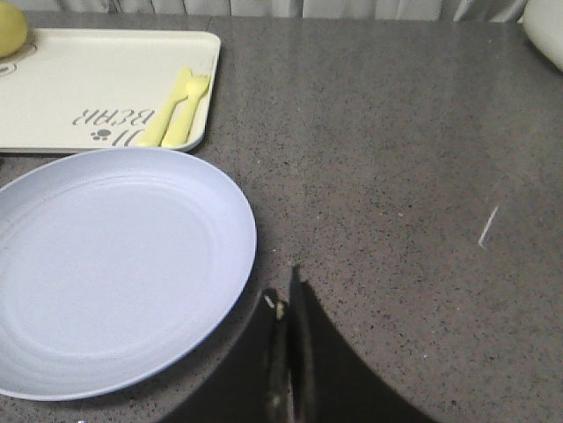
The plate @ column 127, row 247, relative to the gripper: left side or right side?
left
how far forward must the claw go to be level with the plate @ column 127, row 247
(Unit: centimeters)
21.7 cm
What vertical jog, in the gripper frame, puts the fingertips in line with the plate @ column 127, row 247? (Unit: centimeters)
8.7 cm down
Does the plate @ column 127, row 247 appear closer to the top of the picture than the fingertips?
yes
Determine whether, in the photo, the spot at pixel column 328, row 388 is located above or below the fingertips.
below
